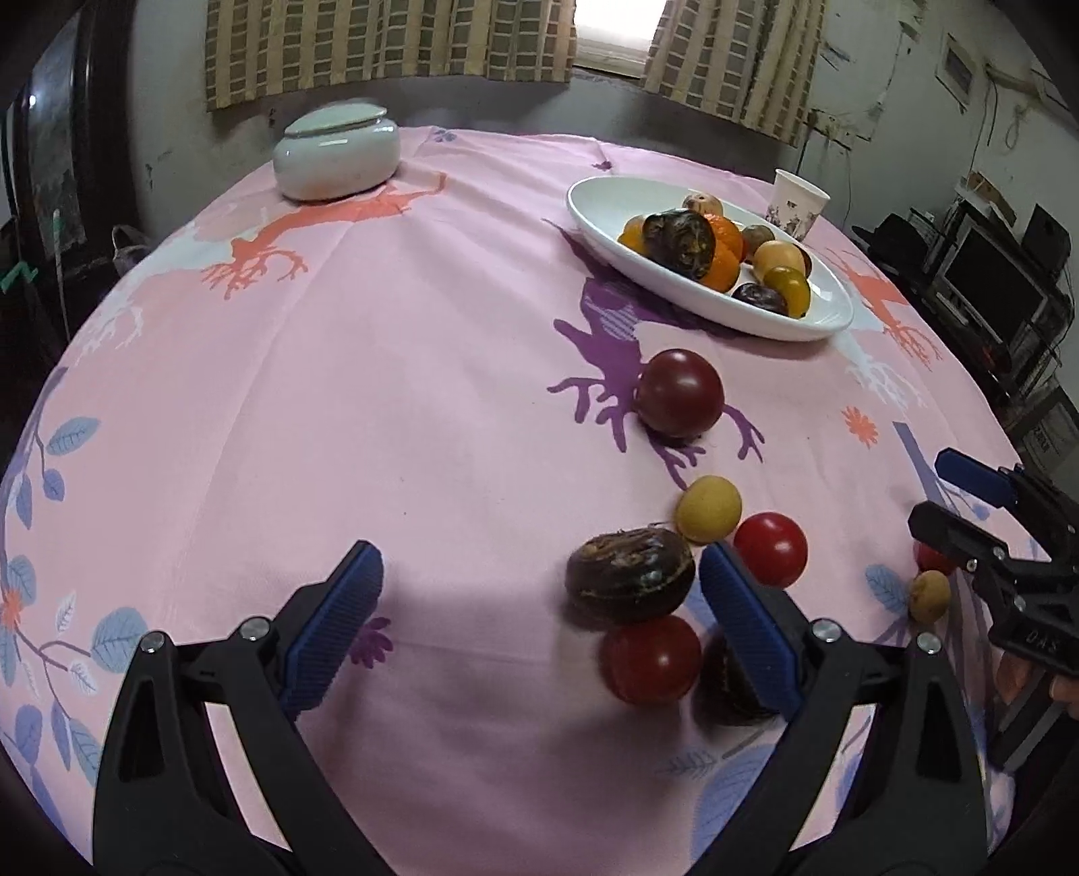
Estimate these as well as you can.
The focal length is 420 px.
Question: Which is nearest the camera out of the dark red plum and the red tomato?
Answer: The red tomato.

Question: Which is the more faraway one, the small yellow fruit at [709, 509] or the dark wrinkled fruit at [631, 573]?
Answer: The small yellow fruit.

